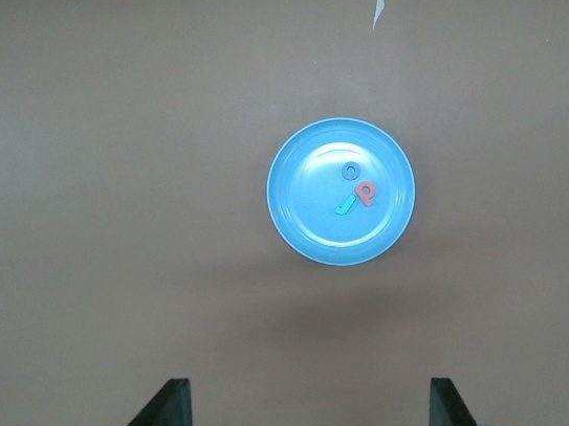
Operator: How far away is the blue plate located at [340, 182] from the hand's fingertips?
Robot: 16.3 in.
